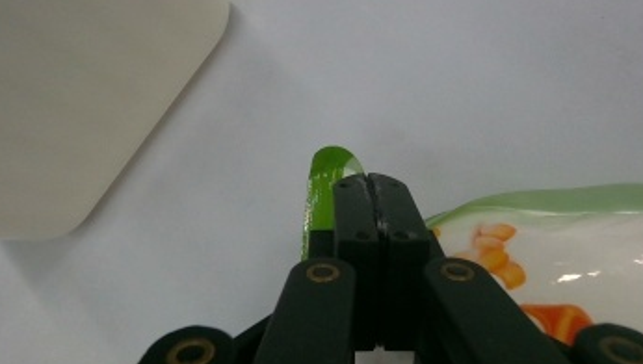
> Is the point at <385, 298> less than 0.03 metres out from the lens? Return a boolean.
false
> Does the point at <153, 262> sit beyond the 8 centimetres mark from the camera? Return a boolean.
true
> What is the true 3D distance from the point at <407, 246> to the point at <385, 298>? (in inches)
around 0.5 inches
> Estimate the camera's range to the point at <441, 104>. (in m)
around 0.138 metres
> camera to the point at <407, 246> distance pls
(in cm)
around 7.6 centimetres
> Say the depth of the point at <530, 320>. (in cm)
around 5.9 centimetres
